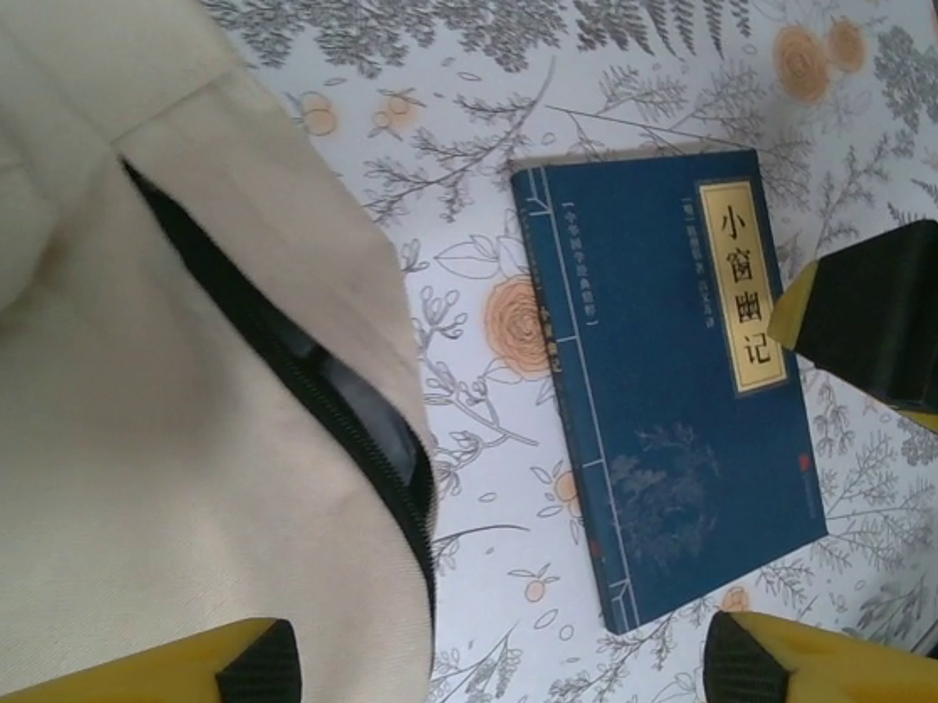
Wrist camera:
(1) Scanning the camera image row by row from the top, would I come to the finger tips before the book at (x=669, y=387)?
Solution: no
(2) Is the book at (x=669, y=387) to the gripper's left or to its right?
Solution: right
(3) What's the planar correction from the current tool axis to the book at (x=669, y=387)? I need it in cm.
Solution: 7.2 to the right, 4.0 down
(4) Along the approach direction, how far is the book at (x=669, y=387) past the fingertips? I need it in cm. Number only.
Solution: 17.8
